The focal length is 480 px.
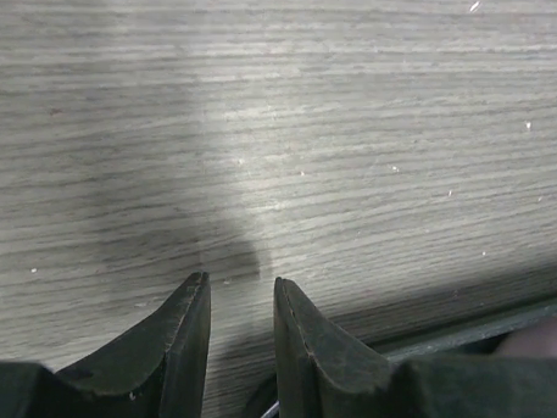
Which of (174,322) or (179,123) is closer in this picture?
(174,322)

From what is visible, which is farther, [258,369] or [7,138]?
[258,369]

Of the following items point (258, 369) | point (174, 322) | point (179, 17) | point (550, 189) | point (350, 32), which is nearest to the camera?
point (174, 322)

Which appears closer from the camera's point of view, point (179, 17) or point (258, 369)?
point (179, 17)

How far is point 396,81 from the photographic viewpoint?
0.512 feet

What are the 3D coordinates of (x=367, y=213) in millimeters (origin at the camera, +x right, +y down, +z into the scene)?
(31, 2, 169)

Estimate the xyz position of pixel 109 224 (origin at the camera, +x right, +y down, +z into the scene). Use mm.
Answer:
(-48, 4, 132)

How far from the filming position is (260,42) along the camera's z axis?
0.437ft

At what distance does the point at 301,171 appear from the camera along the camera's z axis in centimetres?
15.2

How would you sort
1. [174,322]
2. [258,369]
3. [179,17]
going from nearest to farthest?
[174,322]
[179,17]
[258,369]

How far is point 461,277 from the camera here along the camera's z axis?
0.201 metres

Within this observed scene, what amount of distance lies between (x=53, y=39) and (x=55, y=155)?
28mm

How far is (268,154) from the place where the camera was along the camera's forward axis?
0.477 feet

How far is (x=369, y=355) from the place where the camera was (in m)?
0.084

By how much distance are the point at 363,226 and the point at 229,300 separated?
2.11 inches

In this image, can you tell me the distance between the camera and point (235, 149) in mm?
141

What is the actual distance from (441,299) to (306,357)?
0.441 ft

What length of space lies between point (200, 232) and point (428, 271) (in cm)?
9.7

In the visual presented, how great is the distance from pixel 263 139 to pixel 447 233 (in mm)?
89

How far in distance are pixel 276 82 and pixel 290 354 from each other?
0.081 metres

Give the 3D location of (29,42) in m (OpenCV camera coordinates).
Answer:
(-0.059, -0.039, 0.110)

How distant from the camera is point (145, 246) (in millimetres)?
138

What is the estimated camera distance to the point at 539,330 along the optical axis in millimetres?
214
